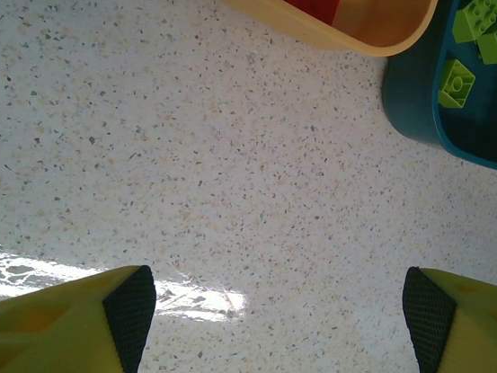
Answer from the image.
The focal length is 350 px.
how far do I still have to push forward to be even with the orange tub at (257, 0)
~13.2cm.
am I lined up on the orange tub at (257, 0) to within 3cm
Nope.
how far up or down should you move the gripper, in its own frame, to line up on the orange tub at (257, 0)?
Up by 6.3cm.
